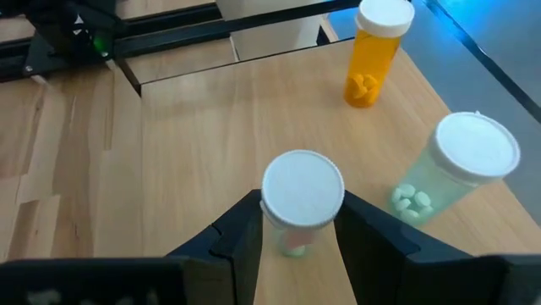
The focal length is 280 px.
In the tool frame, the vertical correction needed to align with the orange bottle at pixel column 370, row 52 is 5 cm up.
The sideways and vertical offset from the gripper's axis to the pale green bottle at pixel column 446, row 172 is 5 cm right and 2 cm up.
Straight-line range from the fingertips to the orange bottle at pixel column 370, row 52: 9 cm.
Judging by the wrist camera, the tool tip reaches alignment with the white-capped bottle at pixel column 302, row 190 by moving up.
